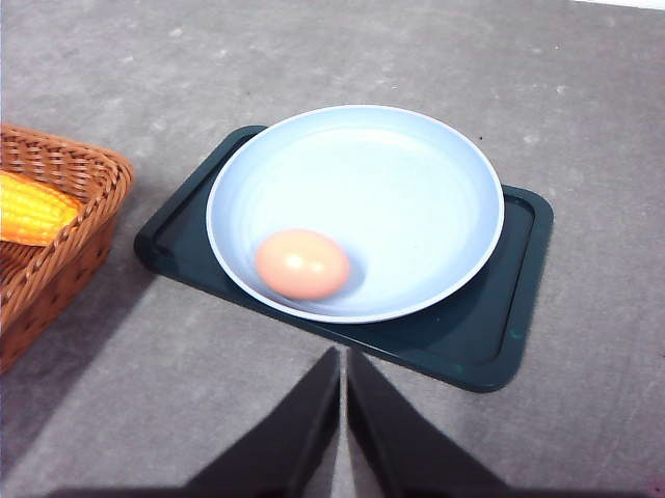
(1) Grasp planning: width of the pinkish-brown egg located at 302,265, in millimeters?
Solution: 56 millimeters
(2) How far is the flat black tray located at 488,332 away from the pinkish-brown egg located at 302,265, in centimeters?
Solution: 11.7 centimeters
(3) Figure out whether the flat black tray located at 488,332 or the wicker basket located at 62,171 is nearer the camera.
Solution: the flat black tray
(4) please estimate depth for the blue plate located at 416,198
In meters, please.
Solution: 0.346 meters
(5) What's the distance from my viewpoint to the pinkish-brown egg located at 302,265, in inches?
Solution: 10.7 inches
